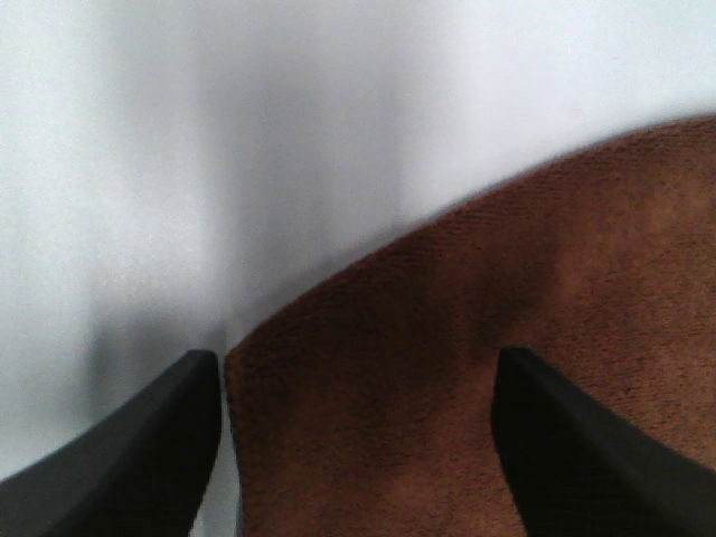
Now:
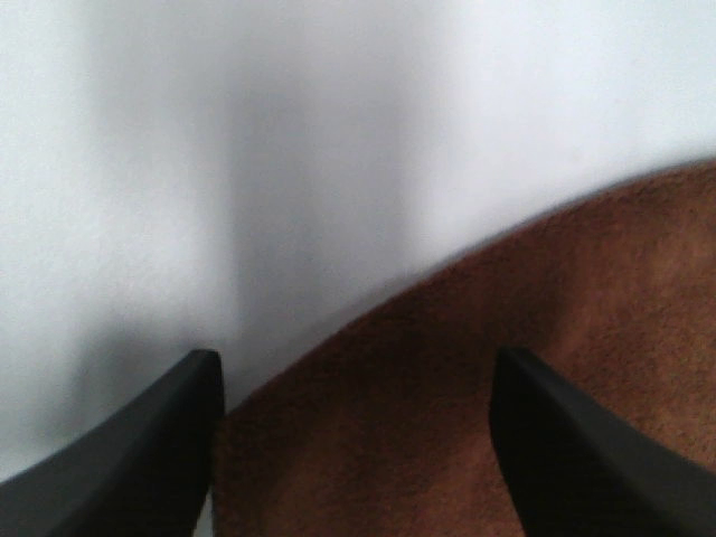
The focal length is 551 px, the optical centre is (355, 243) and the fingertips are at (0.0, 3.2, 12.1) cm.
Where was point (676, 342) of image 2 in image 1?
[674, 288]
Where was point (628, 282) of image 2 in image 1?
[627, 228]
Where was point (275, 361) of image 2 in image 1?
[285, 291]
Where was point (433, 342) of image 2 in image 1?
[439, 279]
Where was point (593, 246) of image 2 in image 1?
[592, 192]
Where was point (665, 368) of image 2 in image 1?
[664, 312]
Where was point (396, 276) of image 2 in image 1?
[403, 217]
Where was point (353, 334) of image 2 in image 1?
[361, 268]
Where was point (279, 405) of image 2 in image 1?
[287, 328]
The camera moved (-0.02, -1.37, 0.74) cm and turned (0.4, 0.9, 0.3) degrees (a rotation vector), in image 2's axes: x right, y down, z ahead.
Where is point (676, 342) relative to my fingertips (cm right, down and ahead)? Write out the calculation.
Same point in image 1: (674, 288)
Lens distortion: small
Without the rotation = (674, 288) rotated by (-0.4, -0.9, -0.3) degrees = (663, 290)
Parallax in y = 290 - 342 = -52 px
Pixels from centre = 290 - 243 = 47 px
Depth = (focal length * move down - pixels from centre * move ahead) / parallax = (551 * (-1.37) - 47 * 0.74) / (-52) = (-754.87 - 34.78) / (-52) = -789.65 / (-52) = 15.2 cm
Right of the camera ~ 8.7 cm
Down from the camera ~ 2.7 cm
From the fingertips = (right, down, depth) - fingertips = (8.7, 2.7, 15.2) - (0.0, 3.2, 12.1) = (8.7, -0.5, 3.1) cm
Would closing now pinch that exact spot? no
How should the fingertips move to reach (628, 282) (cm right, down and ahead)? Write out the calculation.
Same point in image 1: (627, 228)
Lens distortion: small
Without the rotation = (627, 228) rotated by (-0.4, -0.9, -0.3) degrees = (616, 231)
Parallax in y = 231 - 282 = -51 px
Pixels from centre = 231 - 243 = -12 px
Depth = (focal length * move down - pixels from centre * move ahead) / parallax = (551 * (-1.37) - (-12) * 0.74) / (-51) = (-754.87 - (-8.88)) / (-51) = -745.99 / (-51) = 14.6 cm
Right of the camera = (x - centre x) * depth / focal length = (628 - 355) * 14.6 / 551 = 7.2 cm
Down from the camera = (y - centre y) * depth / focal length = (282 - 243) * 14.6 / 551 = 1.0 cm
From the fingertips = (right, down, depth) - fingertips = (7.2, 1.0, 14.6) - (0.0, 3.2, 12.1) = (7.2, -2.2, 2.5) cm
Would closing now pinch that exact spot? no
